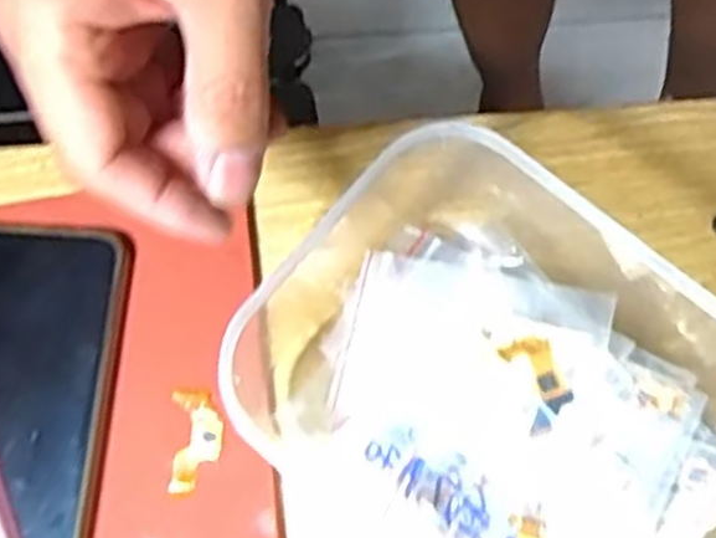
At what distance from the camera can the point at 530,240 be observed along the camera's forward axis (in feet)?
1.212

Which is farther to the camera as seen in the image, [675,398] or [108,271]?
[108,271]

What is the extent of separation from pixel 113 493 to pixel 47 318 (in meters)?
0.071

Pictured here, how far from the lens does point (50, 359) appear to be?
0.357 metres

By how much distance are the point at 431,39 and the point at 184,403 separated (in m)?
0.876

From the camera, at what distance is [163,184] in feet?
0.928

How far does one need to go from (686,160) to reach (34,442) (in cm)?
27.7

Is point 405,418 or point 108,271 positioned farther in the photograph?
point 108,271

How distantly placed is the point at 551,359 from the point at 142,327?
158 millimetres

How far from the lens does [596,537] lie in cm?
31.6

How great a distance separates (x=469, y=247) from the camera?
36.1cm

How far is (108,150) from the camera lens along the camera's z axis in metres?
0.270

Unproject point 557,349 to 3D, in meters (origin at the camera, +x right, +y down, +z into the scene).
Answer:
(0.072, 0.029, 0.331)

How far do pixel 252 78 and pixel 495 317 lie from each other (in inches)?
5.12

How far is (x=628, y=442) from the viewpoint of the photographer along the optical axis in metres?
0.324

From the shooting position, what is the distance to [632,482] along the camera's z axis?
32.1cm

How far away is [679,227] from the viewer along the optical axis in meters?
0.370

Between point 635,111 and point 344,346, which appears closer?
point 344,346

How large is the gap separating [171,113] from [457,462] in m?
0.153

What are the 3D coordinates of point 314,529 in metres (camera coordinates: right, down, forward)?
(-0.016, 0.098, 0.350)

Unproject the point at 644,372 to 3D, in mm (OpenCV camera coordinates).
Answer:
(104, 37, 330)
